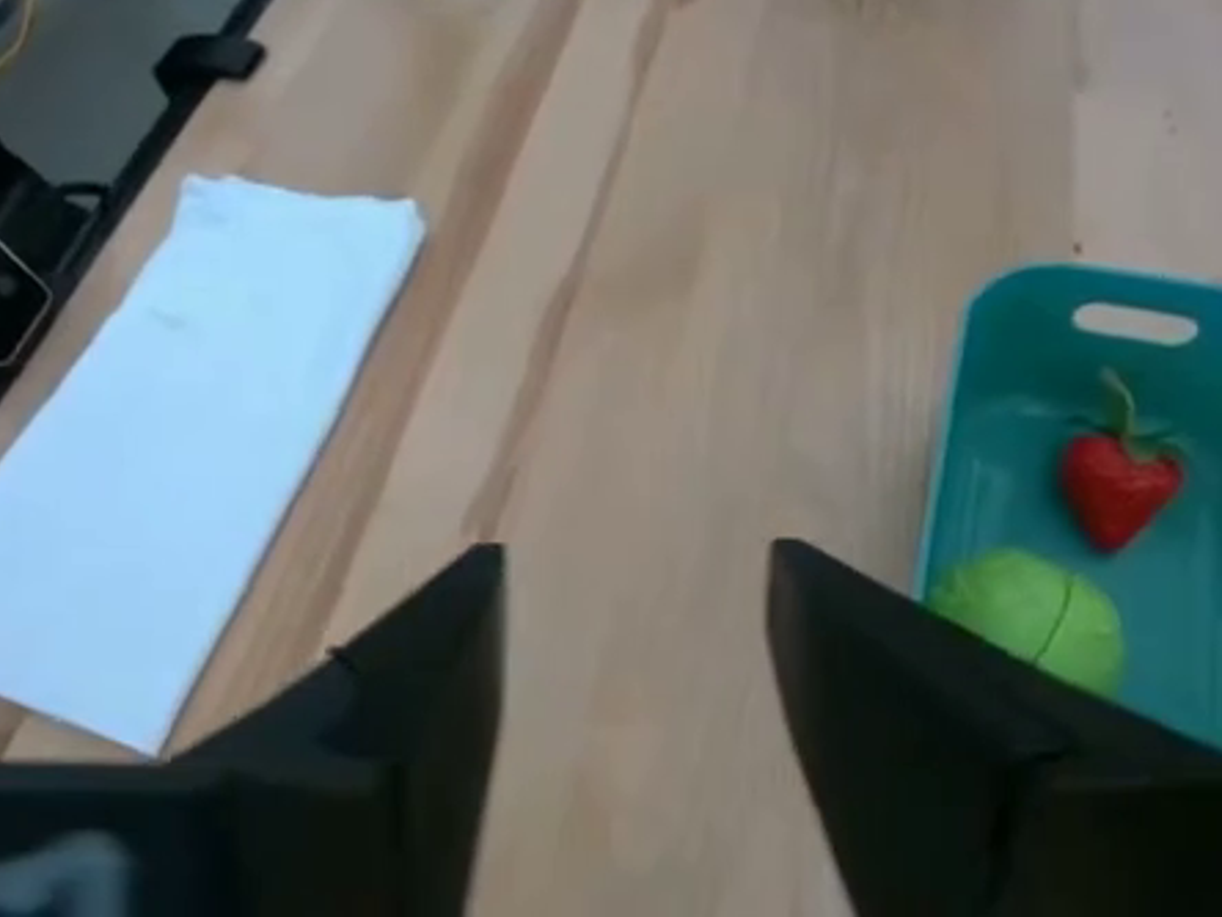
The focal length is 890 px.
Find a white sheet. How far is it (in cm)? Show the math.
Position in the image: (78, 596)
Endpoints: (17, 702), (288, 192)
Size in pixels = √((288 - 17)² + (702 - 192)²) = 578 px
Physical size ≈ 22.8 cm
Distance = focal length · physical size / size in pixels = 890 · 22.8 / 578 = 35.1 cm
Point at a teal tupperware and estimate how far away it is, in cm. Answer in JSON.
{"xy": [1220, 585], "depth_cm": 26.4}
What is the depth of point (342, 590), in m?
0.31
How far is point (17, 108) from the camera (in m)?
2.01
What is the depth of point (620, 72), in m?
0.43
